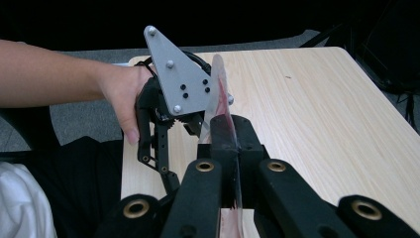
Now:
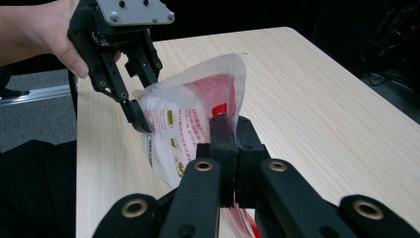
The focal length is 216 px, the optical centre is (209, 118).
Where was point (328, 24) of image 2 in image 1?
[388, 31]
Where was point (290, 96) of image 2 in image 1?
[328, 135]
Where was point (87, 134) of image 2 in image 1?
[132, 148]
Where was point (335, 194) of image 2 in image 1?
out of view
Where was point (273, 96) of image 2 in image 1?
[310, 133]
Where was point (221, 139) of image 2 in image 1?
on the gripper
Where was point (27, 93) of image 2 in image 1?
hidden
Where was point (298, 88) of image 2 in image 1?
[338, 127]
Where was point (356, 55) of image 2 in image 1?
[414, 70]
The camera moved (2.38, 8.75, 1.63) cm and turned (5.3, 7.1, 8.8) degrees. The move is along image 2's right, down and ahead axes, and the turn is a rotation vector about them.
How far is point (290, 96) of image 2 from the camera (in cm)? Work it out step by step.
Match in image 1: (328, 135)
Lens distortion: small
Corrected for the turn = (328, 135) rotated by (-5.3, -7.1, -8.8) degrees = (299, 138)
Parallax in y = 138 - 96 = 42 px
Pixels from centre = 138 - 118 = 20 px
Depth = (focal length × move down - pixels from centre × move ahead) / parallax = (216 × 8.75 - 20 × 1.63) / 42 = (1890 - 32.6) / 42 = 1857.4 / 42 = 44.2 cm
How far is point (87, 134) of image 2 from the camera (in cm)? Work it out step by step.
Match in image 1: (132, 148)
Lens distortion: small
Corrected for the turn = (132, 148) rotated by (-5.3, -7.1, -8.8) degrees = (106, 185)
Parallax in y = 185 - 134 = 51 px
Pixels from centre = 185 - 118 = 67 px
Depth = (focal length × move down - pixels from centre × move ahead) / parallax = (216 × 8.75 - 67 × 1.63) / 51 = (1890 - 109.21) / 51 = 1780.79 / 51 = 34.9 cm
